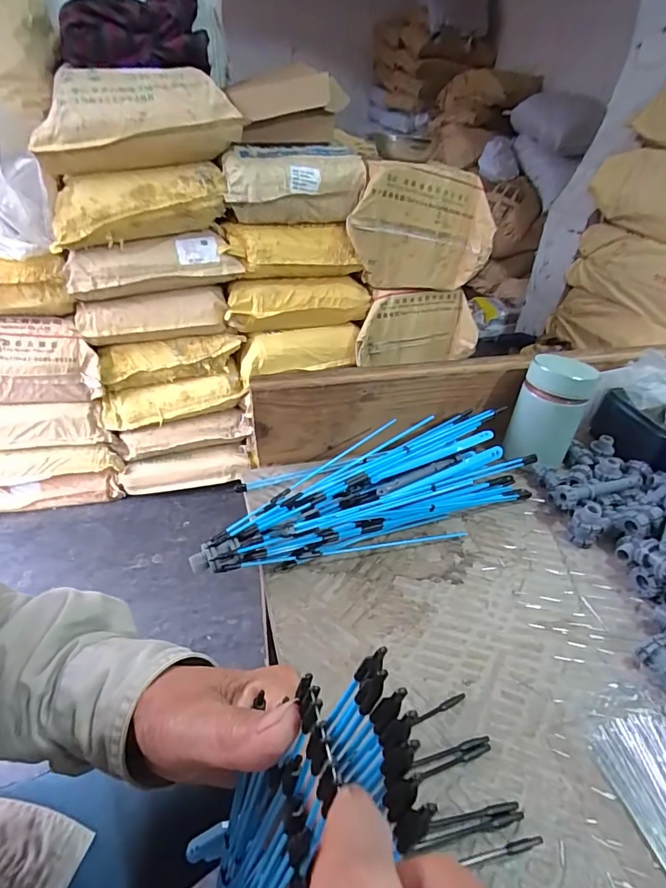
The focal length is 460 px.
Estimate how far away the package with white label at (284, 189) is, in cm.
126.2
